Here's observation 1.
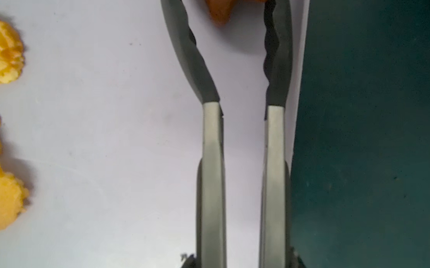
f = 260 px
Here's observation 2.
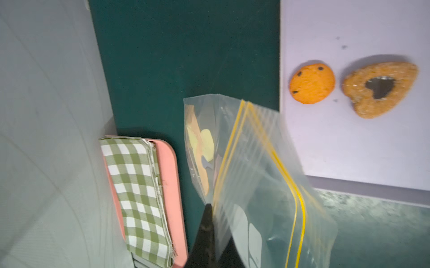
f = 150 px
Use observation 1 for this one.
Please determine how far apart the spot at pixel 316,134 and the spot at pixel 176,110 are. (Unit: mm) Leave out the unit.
85

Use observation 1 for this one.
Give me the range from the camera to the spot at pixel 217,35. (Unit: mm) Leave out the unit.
154

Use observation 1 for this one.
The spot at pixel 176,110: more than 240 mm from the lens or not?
No

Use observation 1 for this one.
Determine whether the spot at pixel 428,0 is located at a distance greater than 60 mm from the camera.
Yes

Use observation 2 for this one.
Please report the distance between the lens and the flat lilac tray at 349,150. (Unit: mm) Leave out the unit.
170

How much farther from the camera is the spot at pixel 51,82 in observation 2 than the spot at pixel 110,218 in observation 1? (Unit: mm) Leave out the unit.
133

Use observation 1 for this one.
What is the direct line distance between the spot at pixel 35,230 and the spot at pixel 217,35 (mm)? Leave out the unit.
160

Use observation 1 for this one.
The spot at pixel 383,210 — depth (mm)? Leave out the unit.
149

